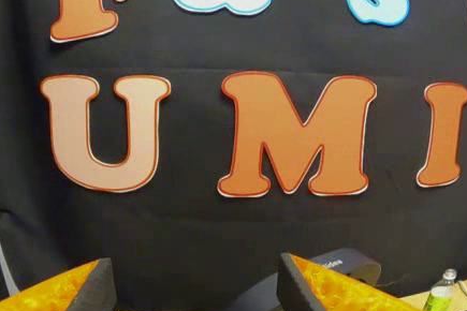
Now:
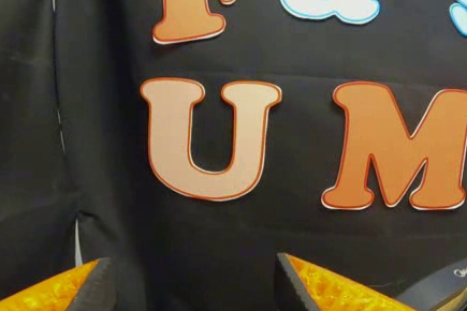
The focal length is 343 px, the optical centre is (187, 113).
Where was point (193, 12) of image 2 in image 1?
[88, 10]
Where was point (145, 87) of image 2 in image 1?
[44, 85]
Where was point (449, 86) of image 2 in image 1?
[343, 73]
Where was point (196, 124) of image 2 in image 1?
[93, 119]
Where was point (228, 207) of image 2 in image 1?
[129, 198]
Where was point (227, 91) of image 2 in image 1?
[119, 86]
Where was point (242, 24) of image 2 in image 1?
[134, 19]
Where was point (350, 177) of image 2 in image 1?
[244, 165]
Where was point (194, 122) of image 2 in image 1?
[91, 117]
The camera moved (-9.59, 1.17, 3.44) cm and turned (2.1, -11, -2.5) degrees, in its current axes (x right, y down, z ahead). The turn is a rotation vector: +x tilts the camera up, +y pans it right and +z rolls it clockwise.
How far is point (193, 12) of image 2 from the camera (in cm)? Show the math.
Match in image 1: (88, 10)
Lens distortion: too large to triangulate
Estimated depth: about 82.9 cm
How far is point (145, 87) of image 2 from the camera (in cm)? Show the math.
Match in image 1: (44, 85)
Lens distortion: too large to triangulate
Estimated depth: about 87.4 cm
